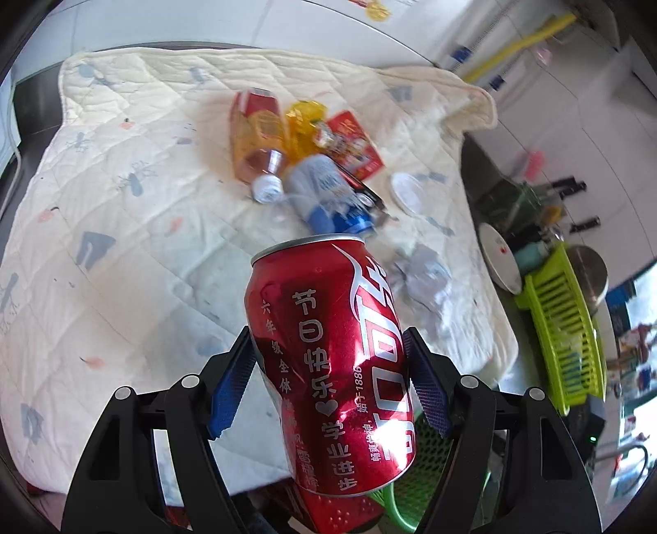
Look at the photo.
For the white lid at pixel (407, 191) versus the yellow wrapper at pixel (304, 123), closer to the camera is the yellow wrapper.
Measured from the camera, the farther of the red packet at pixel (353, 140) and the quilt at pixel (123, 247) is the red packet.
As far as I can tell, the spot at (435, 281) is 26.8 cm from the camera.
As the crow flies, the quilt at pixel (123, 247) to the spot at (487, 93) is 56.6 cm.
The range from the camera to the red cola can at pixel (329, 370) is 7.7 cm.
